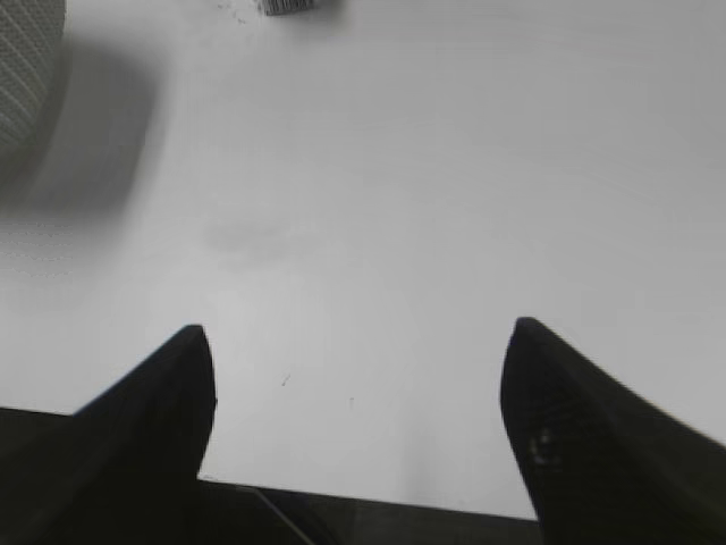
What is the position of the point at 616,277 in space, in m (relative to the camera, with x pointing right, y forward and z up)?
(0.146, 0.326, -0.015)

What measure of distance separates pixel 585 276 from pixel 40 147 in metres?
0.345

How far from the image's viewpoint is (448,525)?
11.25 inches

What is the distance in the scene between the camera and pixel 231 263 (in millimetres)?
330

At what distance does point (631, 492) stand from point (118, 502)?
0.067 m

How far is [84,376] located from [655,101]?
38.4 centimetres

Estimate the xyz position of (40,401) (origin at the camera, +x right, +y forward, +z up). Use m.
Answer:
(-0.177, 0.306, -0.081)

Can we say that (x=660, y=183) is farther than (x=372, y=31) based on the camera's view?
No

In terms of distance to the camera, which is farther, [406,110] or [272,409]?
[406,110]

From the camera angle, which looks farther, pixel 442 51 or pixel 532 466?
pixel 442 51

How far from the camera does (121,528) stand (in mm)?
76

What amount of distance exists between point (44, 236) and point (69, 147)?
6.0cm

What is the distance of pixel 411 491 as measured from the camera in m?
0.289

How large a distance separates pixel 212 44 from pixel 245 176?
101 mm

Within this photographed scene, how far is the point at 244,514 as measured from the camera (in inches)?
11.30

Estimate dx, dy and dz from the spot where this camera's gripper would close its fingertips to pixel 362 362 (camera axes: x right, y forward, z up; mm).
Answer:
(0, 189, -36)

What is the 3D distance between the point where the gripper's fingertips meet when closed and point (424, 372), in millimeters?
195

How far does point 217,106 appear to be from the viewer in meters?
0.363

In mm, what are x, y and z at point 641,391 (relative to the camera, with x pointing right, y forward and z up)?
(150, 305, -75)

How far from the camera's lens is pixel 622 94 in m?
0.364

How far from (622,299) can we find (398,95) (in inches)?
7.29

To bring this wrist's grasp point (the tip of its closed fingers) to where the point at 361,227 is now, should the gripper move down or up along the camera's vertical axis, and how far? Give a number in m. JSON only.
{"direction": "up", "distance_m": 0.040}

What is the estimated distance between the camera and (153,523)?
0.289 feet

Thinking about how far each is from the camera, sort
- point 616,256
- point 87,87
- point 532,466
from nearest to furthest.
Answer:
1. point 532,466
2. point 616,256
3. point 87,87

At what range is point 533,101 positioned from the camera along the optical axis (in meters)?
0.363

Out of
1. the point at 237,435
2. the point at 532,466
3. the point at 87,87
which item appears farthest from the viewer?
the point at 87,87

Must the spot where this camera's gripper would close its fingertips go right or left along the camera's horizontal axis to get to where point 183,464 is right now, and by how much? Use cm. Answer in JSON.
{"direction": "left", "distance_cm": 3.2}
